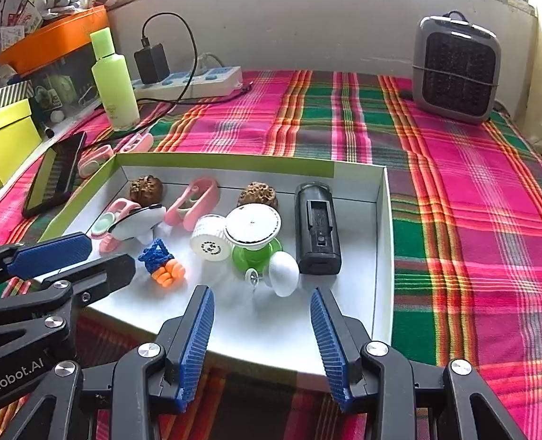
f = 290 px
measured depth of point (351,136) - 0.29 meters
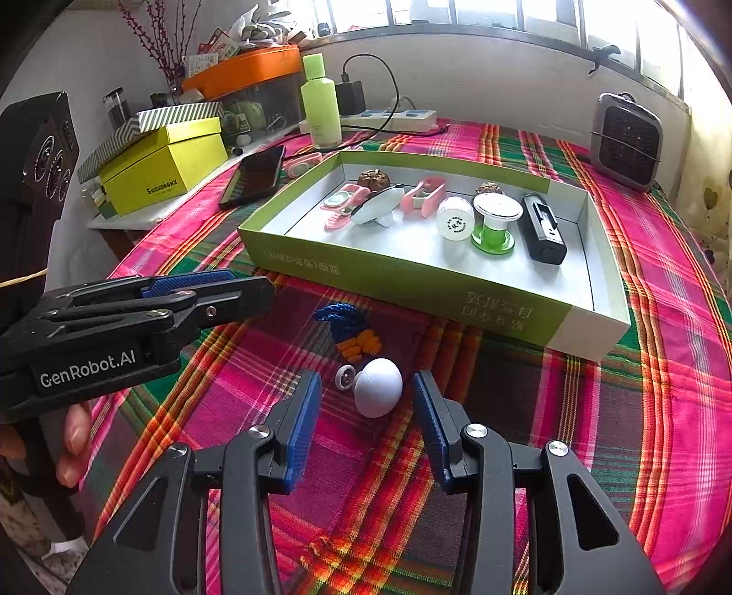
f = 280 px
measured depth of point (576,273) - 0.15 meters
